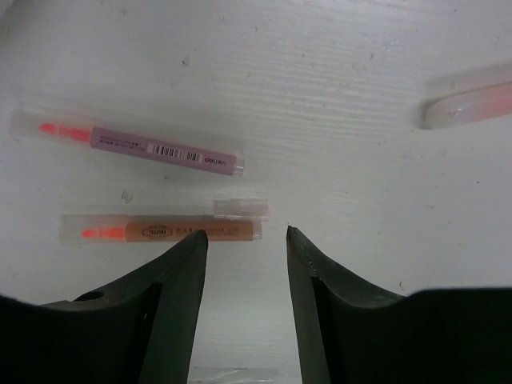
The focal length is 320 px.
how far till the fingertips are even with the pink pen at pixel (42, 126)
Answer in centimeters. 5.2 cm
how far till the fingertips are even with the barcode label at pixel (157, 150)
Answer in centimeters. 4.9 cm
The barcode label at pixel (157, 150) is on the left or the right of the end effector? left
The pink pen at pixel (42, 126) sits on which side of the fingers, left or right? left
